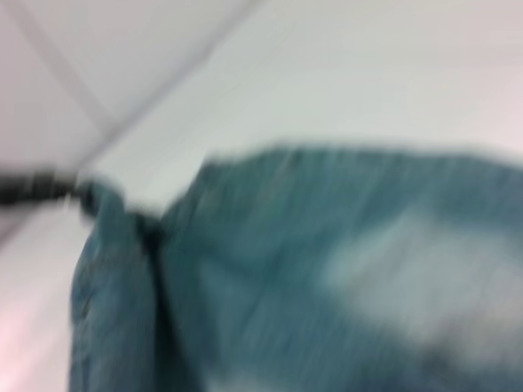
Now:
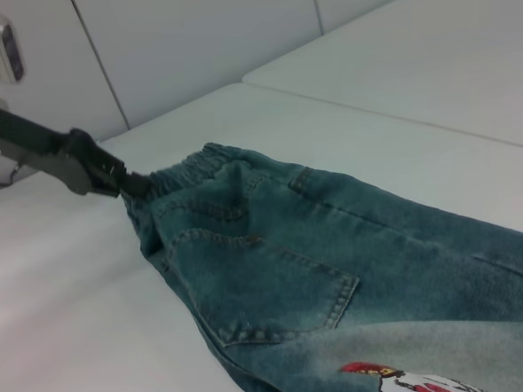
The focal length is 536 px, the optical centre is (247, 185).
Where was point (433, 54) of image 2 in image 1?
[366, 11]
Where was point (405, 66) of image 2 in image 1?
[344, 30]
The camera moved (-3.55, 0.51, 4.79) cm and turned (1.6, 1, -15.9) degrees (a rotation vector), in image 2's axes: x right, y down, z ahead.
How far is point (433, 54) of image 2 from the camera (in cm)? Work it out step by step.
Same point in image 1: (366, 11)
Lens distortion: small
Corrected for the turn = (366, 11) rotated by (-1.6, -1, 15.9) degrees = (396, 65)
Parallax in x = 396 - 433 = -37 px
Pixels from centre = 396 - 247 = 149 px
Depth = (focal length × move right - pixels from centre × move ahead) / parallax = (536 × (-3.55) - 149 × 4.79) / (-37) = (-1902.8 - 713.71) / (-37) = -2616.51 / (-37) = 70.7 cm
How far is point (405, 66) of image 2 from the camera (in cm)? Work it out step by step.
Same point in image 1: (344, 30)
Lens distortion: small
Corrected for the turn = (344, 30) rotated by (-1.6, -1, 15.9) degrees = (370, 77)
Parallax in x = 370 - 405 = -35 px
Pixels from centre = 370 - 247 = 123 px
Depth = (focal length × move right - pixels from centre × move ahead) / parallax = (536 × (-3.55) - 123 × 4.79) / (-35) = (-1902.8 - 589.17) / (-35) = -2491.97 / (-35) = 71.2 cm
